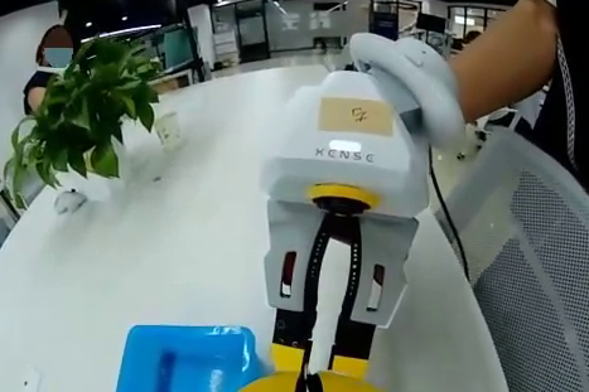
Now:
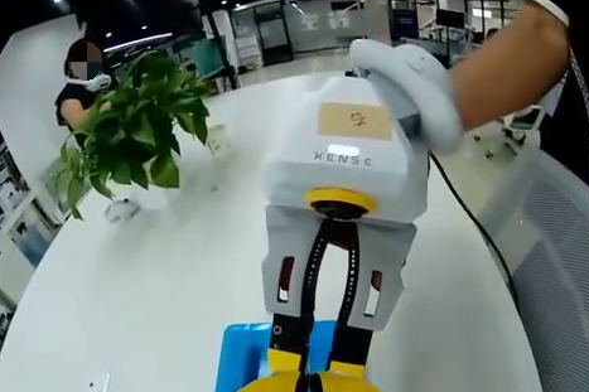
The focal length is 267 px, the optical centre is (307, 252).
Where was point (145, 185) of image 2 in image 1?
[84, 174]
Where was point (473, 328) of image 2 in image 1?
[430, 339]
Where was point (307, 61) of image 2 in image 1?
[283, 60]
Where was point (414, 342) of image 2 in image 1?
hidden
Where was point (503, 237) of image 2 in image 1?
[470, 233]
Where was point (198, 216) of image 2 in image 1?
[137, 207]
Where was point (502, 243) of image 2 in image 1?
[469, 241]
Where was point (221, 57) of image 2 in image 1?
[191, 49]
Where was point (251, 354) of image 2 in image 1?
[163, 358]
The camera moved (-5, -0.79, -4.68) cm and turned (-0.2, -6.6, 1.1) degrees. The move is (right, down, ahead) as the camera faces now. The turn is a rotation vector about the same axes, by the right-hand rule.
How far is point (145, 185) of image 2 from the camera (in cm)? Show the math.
In image 1: (84, 174)
Lens distortion: too large to triangulate
Depth ≈ 42.1 cm
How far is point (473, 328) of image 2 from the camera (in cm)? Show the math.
In image 1: (430, 339)
Lens distortion: too large to triangulate
Depth ≈ 26.2 cm
